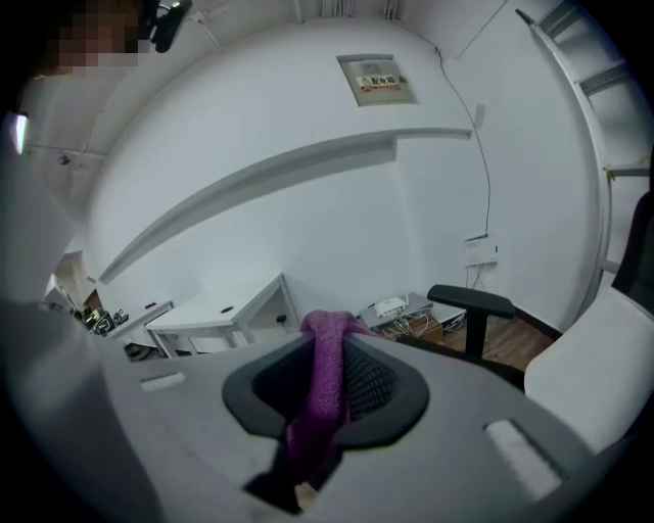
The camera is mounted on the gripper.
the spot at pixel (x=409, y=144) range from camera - 0.780 m
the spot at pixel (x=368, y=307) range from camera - 1.013 m
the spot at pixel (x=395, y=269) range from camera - 0.992 m
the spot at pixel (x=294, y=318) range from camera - 1.075 m
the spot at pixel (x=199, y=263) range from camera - 1.031 m
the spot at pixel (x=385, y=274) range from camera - 1.001 m
